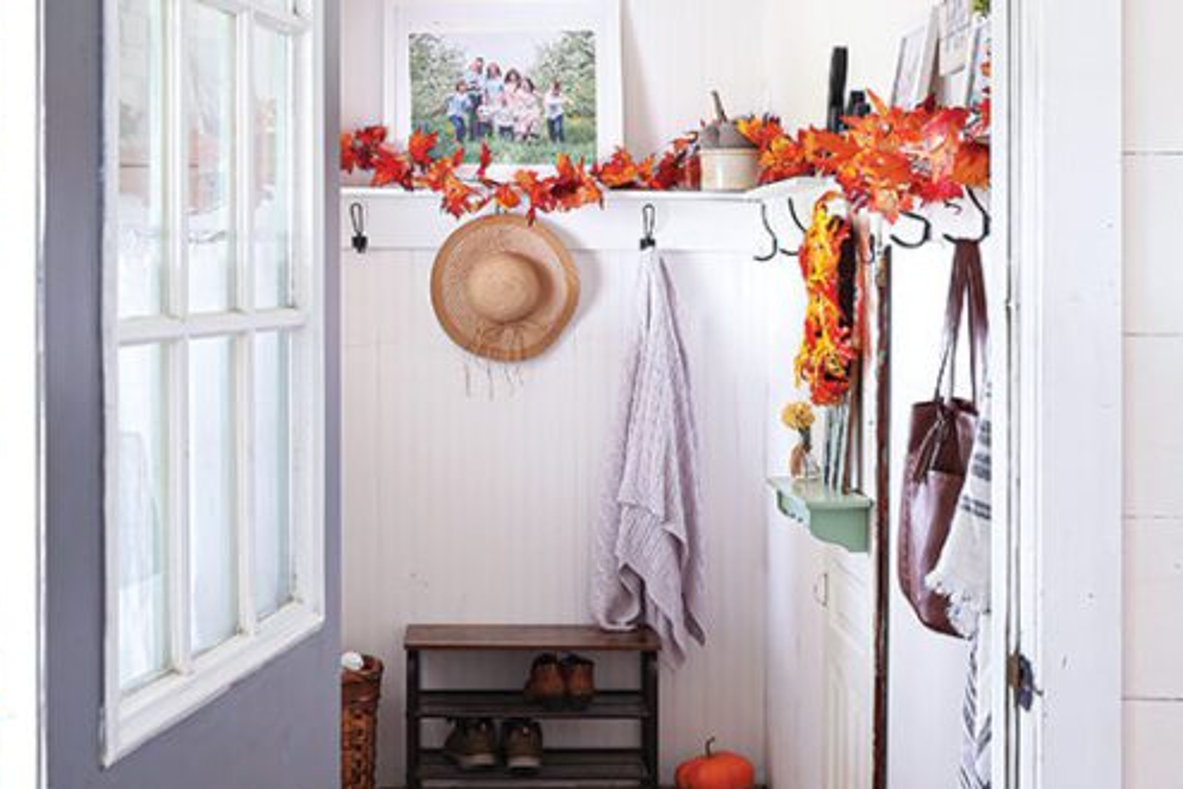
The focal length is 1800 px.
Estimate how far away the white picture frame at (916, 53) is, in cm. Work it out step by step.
Opposite edges: (928, 10), (917, 106)
True span ≈ 18.0 cm
Span in pixels = sqrt((928 - 917)^2 + (106 - 10)^2) = 97 px
Distance from the camera = focal length * true span / span in pixels = 1800 * 18.0 / 97 = 334.0 cm
